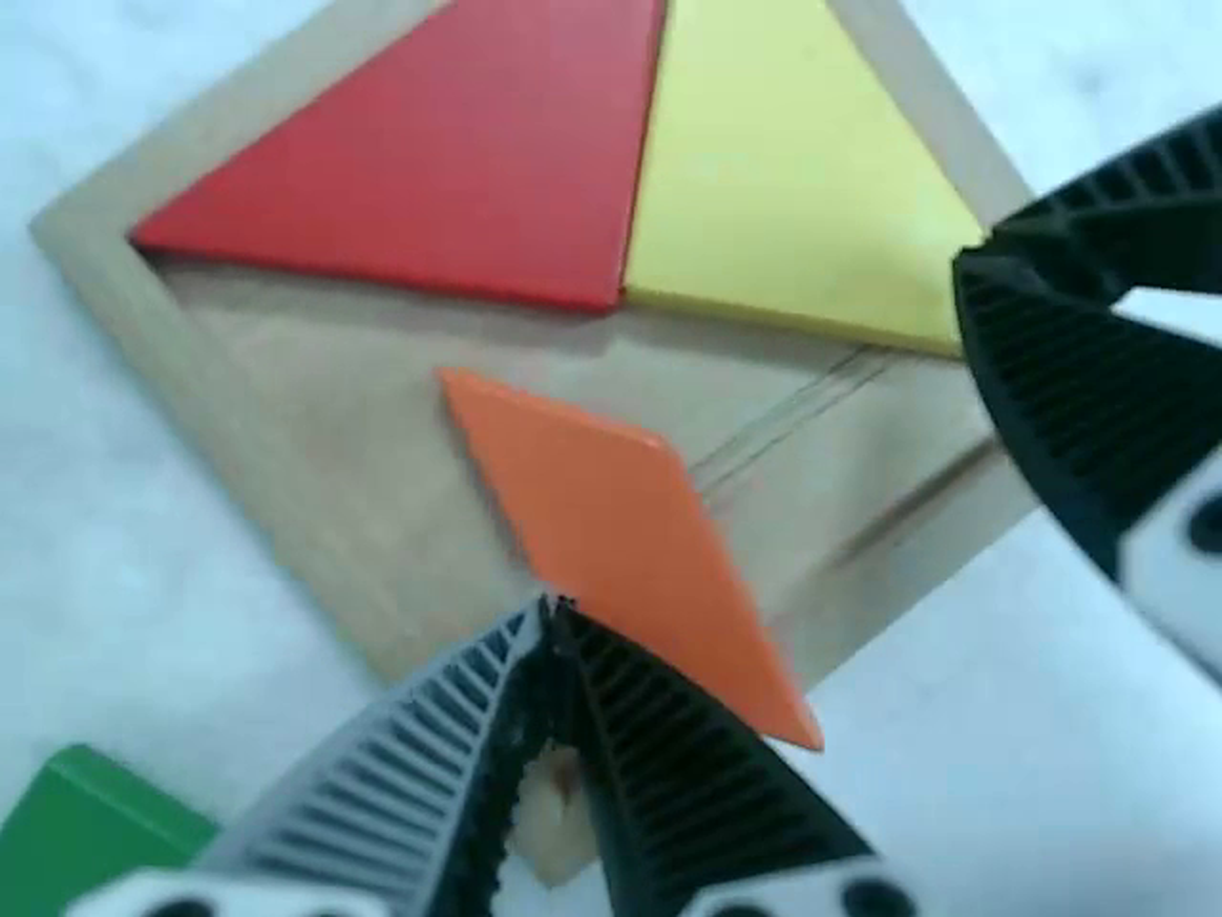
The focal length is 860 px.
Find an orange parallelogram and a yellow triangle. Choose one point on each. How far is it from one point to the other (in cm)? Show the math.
Orange parallelogram: at (611, 524), depth ≈ 12.9 cm
Yellow triangle: at (781, 193), depth ≈ 12.7 cm
Gap across the image ≈ 5.5 cm
Depth gap = 12.9 − 12.7 = 0.2 cm
Total distance = √(gap across the image² + depth gap²) = √(5.5² + 0.2²) = 5.5 cm
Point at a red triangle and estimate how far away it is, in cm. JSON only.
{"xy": [459, 153], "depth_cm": 12.4}
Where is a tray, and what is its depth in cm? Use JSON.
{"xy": [239, 449], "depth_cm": 12.7}
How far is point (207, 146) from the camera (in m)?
0.123
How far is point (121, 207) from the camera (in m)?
0.123
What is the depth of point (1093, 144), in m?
0.137
